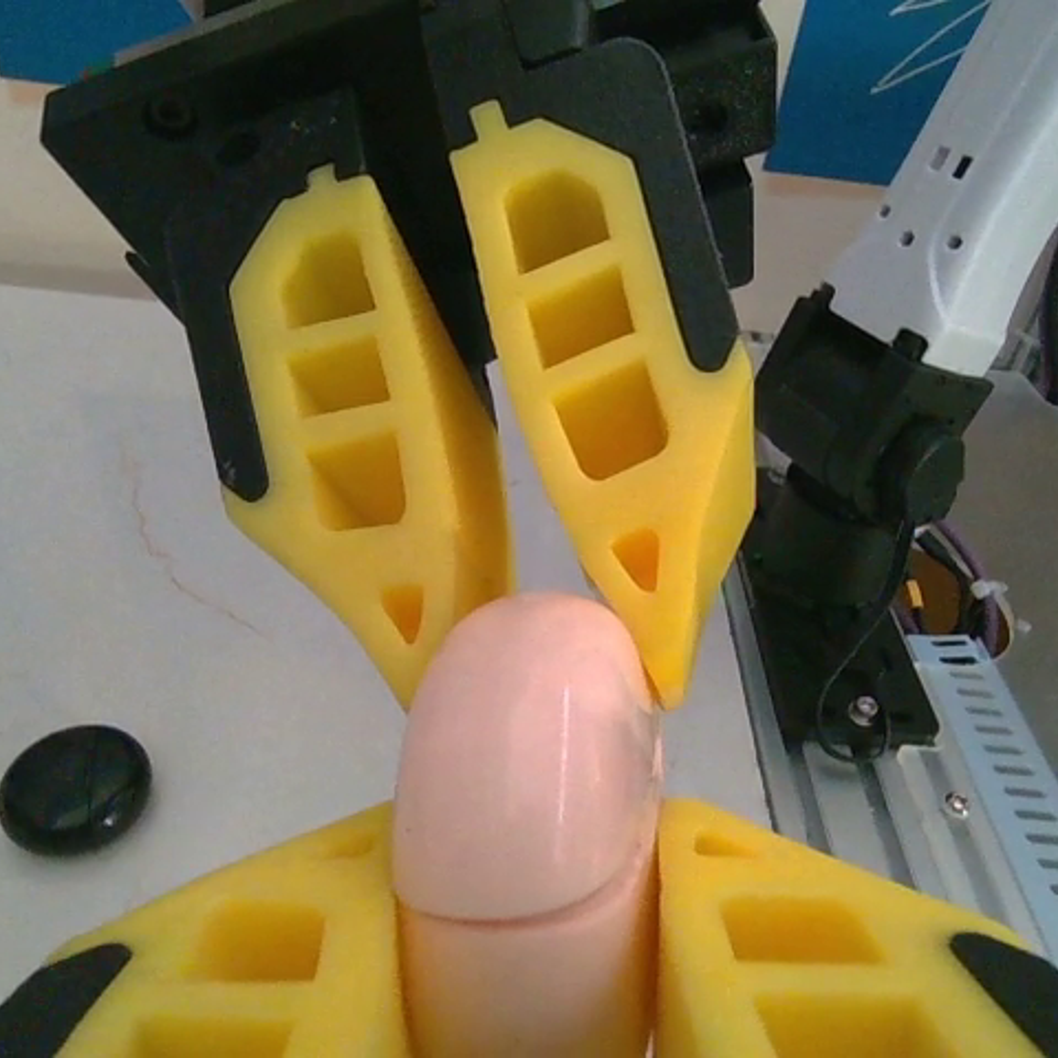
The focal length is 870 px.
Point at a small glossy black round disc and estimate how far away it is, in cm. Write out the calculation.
Pixel: (71, 794)
Opposite edges: (74, 728), (74, 854)
Size in the image = 854 − 728 = 126 px
Actual size ≈ 4.5 cm
Distance = focal length × actual size / size in the image = 870 × 4.5 / 126 = 31.1 cm
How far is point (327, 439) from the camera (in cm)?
9.6
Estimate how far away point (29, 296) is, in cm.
61.4
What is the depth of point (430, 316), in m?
0.108
